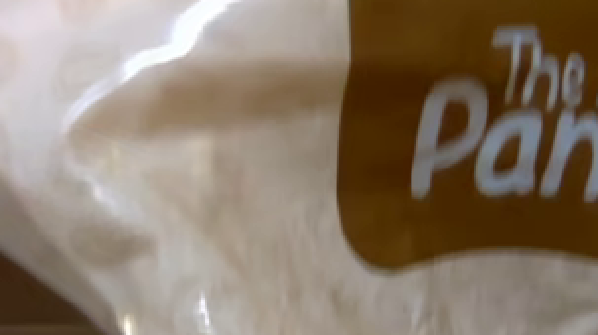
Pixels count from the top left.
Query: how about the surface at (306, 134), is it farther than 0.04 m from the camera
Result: yes
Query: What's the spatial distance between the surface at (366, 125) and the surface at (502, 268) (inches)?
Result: ~1.0 in
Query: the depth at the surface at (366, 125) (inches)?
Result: It's 2.8 in away.
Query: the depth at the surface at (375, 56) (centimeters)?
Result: Maybe 7.0 cm.
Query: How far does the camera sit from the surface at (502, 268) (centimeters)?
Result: Approximately 7.4 cm.
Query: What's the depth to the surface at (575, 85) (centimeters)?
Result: Depth: 7.3 cm.
